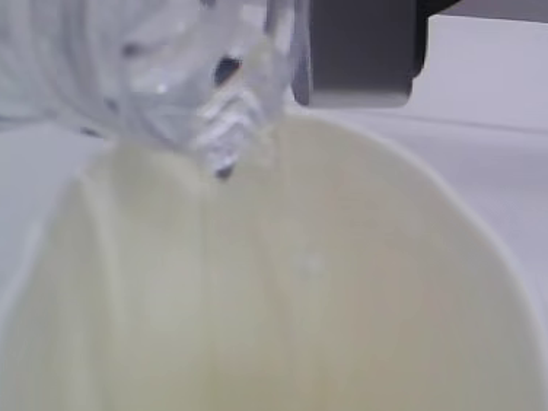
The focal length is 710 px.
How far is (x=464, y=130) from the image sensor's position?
1.334 ft

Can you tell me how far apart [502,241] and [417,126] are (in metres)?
0.115

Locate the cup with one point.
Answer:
(273, 386)

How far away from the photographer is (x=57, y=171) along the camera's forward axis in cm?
36.7

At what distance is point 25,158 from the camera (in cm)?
37.8

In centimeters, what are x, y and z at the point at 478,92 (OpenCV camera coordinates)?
(12.4, -6.8, 44.5)

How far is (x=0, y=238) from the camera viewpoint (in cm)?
32.0

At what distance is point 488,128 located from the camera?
408 millimetres

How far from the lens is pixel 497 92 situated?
1.459ft

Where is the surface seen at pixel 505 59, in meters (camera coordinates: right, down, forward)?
(0.151, -0.096, 0.484)

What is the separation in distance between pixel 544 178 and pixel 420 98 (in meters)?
0.101

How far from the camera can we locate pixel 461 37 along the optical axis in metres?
0.517

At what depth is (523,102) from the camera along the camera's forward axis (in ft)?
1.424
